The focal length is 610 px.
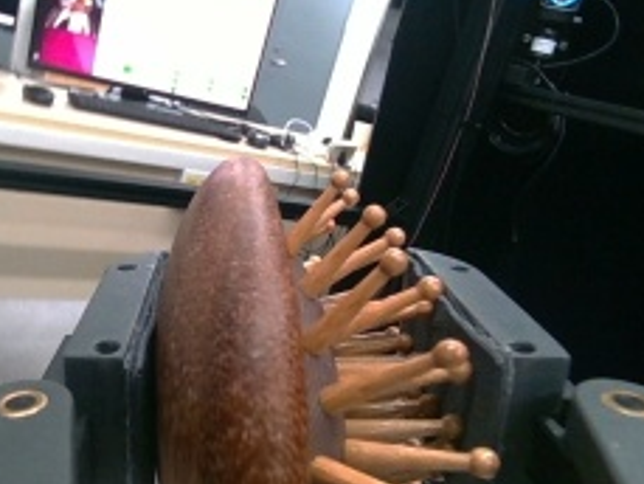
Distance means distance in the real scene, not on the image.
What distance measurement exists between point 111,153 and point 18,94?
29.2 centimetres

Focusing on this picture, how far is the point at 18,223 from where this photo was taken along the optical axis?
1.197 metres

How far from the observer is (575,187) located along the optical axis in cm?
135.2

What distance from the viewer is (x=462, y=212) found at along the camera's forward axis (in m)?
1.430

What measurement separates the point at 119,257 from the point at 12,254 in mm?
242

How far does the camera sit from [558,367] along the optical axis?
80 mm

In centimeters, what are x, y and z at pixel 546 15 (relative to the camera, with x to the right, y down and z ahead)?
(44.3, -45.3, 132.3)

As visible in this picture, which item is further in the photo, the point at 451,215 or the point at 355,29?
the point at 355,29

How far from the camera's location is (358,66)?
15.415 feet

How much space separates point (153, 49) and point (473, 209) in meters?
0.890

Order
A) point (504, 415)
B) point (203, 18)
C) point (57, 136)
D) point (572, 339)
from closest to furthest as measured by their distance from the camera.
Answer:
point (504, 415)
point (57, 136)
point (572, 339)
point (203, 18)

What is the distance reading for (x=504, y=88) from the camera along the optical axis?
135.8 centimetres

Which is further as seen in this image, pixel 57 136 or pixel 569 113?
pixel 569 113

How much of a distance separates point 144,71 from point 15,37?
1.072ft

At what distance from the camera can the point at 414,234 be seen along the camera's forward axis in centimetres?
137.9

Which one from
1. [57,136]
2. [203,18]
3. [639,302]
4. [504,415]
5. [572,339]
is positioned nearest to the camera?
[504,415]

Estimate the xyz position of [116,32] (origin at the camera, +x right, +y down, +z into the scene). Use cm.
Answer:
(-51.7, -52.8, 149.2)

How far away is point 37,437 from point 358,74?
480.2cm

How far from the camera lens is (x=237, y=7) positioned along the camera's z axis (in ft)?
5.328

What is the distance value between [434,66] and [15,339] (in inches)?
52.70

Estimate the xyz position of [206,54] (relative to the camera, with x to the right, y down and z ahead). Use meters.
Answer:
(-0.312, -0.502, 1.629)

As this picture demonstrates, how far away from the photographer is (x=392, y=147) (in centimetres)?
135.2

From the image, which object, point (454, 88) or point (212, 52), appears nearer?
point (454, 88)
